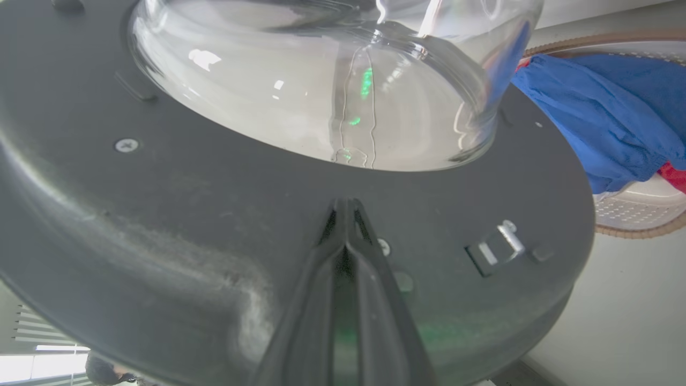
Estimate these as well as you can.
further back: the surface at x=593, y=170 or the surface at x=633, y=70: The surface at x=593, y=170
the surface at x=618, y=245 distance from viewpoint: 43 centimeters
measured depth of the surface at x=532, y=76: 39 centimeters
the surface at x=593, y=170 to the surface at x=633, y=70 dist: 14 centimeters
